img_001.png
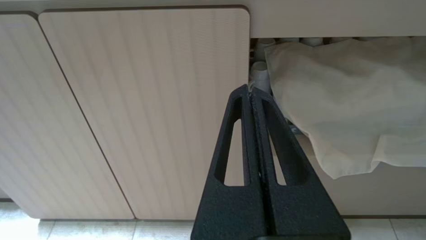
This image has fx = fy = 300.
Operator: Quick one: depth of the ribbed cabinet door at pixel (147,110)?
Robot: 724 mm
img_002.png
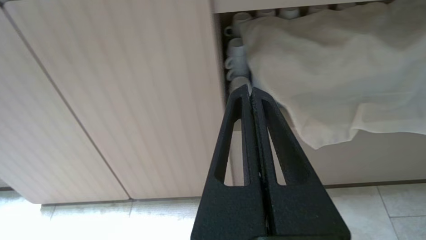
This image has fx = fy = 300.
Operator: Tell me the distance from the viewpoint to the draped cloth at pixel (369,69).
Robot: 801 mm
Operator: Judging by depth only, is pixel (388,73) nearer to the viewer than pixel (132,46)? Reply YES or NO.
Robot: NO
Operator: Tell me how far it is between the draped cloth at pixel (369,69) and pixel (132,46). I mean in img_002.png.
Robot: 635 mm
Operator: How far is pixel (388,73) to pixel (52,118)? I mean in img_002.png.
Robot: 943 mm
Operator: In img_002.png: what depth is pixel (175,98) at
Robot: 757 mm
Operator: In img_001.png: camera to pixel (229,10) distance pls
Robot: 532 mm
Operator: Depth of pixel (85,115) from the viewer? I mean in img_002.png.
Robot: 812 mm
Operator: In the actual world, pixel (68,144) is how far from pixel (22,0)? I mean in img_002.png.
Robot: 462 mm
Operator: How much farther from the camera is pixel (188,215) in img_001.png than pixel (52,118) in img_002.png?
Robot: 261 mm
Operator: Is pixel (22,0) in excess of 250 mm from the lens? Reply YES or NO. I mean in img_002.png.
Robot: YES
